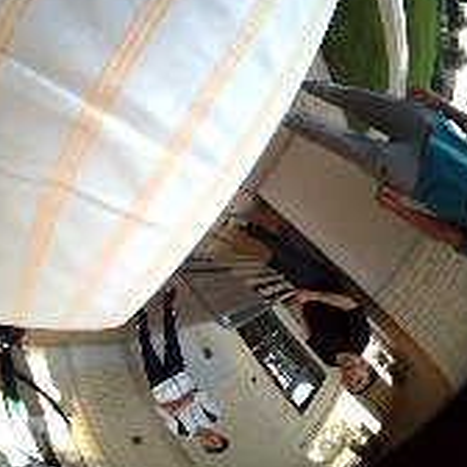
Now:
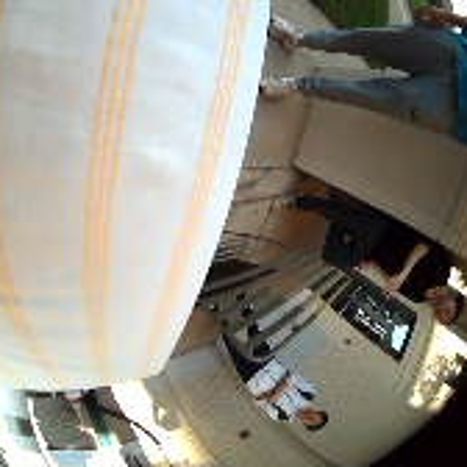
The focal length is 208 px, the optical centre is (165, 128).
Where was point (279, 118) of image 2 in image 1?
hidden
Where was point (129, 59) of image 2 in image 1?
out of view
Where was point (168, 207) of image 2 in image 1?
[262, 86]
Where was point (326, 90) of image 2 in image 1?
[310, 130]
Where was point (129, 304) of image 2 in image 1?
[186, 181]
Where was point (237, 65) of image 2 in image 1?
[315, 26]
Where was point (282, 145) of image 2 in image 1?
[253, 169]
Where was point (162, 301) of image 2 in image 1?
[206, 196]
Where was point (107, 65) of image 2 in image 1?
out of view
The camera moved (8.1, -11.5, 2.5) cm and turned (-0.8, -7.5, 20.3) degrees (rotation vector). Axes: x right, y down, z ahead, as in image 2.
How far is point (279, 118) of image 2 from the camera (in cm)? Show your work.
In image 1: hidden, so can't triangulate
Depth by eye: about 123.1 cm
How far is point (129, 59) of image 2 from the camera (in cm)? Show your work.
In image 1: out of view, so can't triangulate
Depth by eye: about 9.4 cm
